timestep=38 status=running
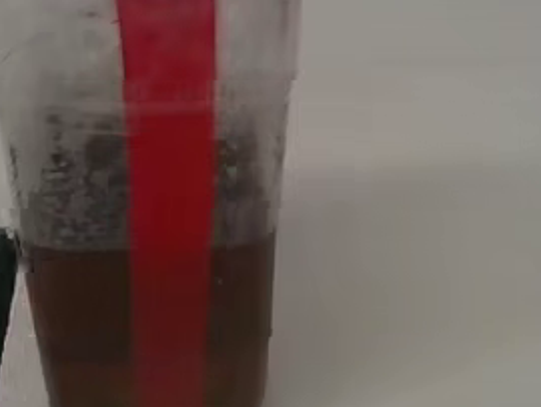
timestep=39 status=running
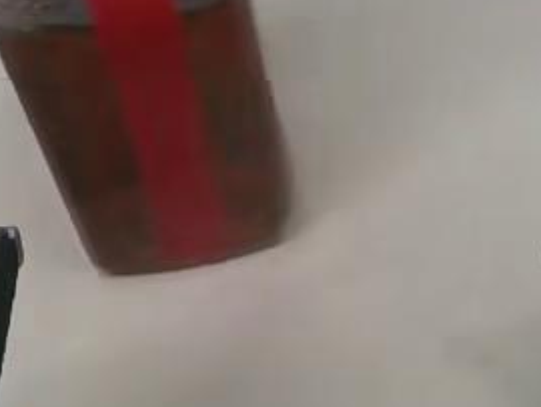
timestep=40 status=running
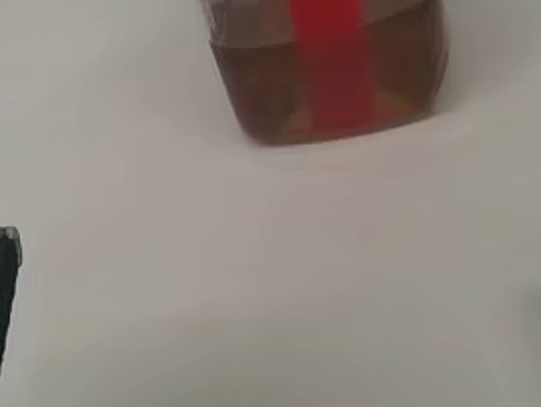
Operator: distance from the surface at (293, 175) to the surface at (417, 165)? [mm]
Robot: Roughly 23 mm.
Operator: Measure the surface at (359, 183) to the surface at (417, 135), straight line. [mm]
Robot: Roughly 16 mm.
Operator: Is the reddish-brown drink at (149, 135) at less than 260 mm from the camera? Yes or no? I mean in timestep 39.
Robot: Yes.
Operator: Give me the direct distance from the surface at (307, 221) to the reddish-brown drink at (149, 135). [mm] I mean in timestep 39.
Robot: Roughly 38 mm.
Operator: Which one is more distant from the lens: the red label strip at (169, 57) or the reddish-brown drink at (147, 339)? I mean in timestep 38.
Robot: The reddish-brown drink.
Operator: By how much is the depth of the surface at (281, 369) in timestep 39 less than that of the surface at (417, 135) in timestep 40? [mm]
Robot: 22 mm.
